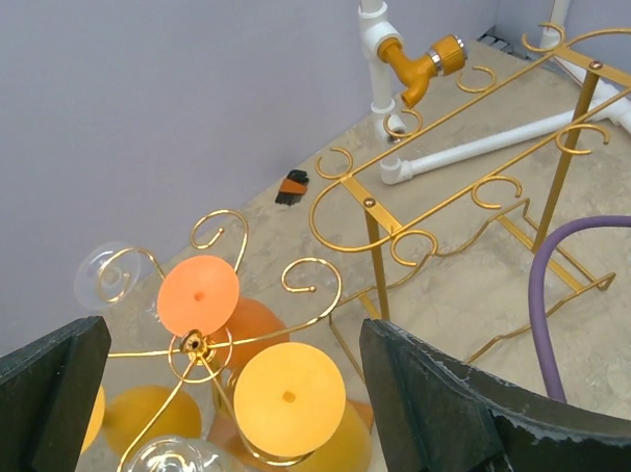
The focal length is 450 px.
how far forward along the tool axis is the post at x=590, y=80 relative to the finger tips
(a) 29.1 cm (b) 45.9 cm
(a)
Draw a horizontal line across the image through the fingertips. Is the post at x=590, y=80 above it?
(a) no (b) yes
(b)
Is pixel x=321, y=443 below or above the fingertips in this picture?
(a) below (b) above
(a)
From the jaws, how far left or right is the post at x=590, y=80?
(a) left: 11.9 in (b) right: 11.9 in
(b)
